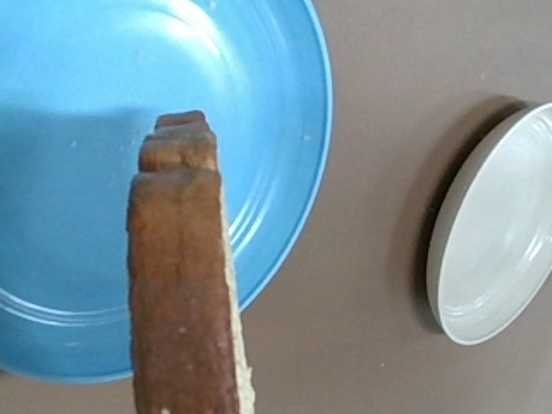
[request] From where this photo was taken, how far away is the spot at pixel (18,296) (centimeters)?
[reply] 25.8
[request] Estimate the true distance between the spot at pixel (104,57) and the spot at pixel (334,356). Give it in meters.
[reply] 0.276
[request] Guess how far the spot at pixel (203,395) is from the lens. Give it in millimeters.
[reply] 112
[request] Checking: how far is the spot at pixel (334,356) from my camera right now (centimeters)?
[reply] 45.3
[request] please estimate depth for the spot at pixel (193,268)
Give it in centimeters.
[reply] 11.6
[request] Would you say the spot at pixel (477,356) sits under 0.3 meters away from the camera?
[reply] no
